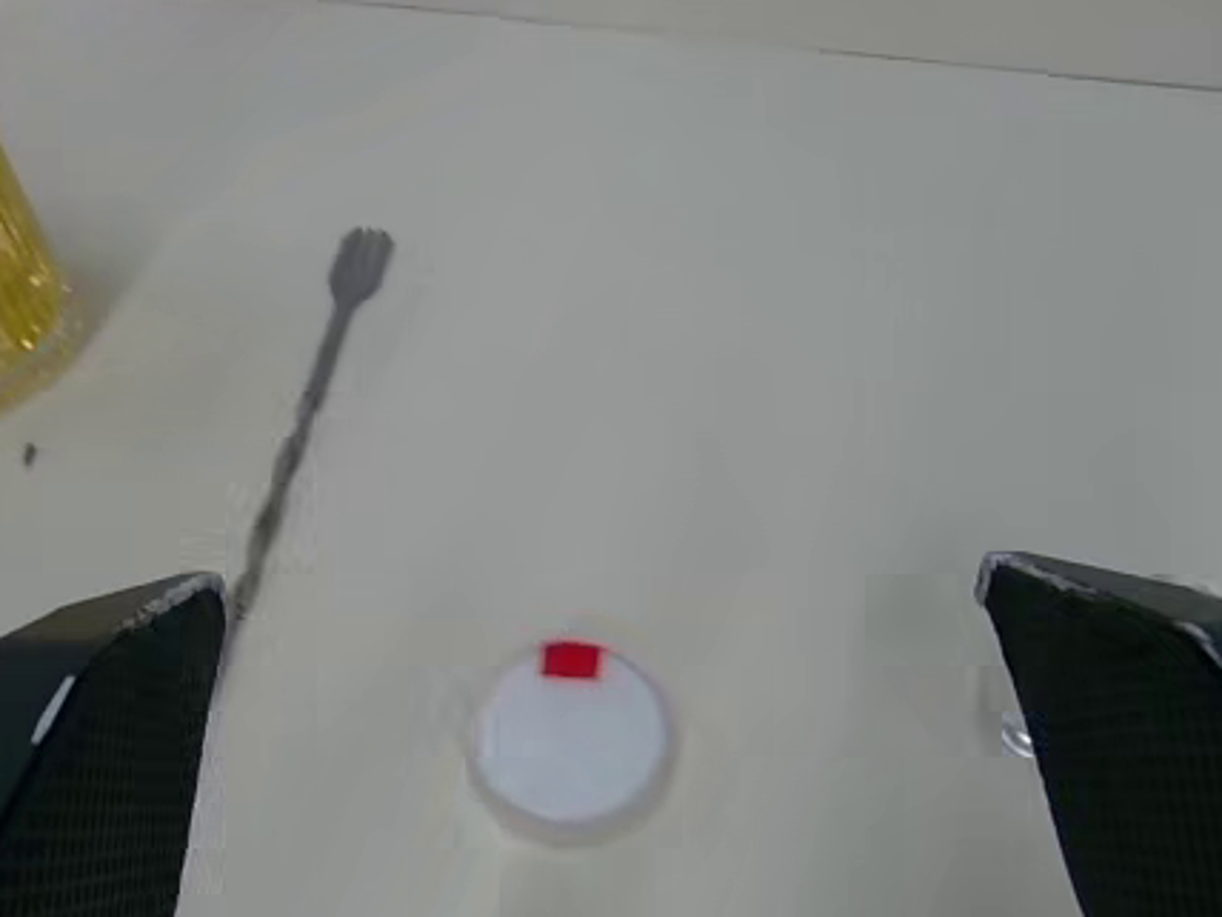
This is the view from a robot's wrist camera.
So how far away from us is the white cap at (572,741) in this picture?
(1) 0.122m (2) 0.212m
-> (2)
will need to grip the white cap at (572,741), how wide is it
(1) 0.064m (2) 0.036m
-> (2)
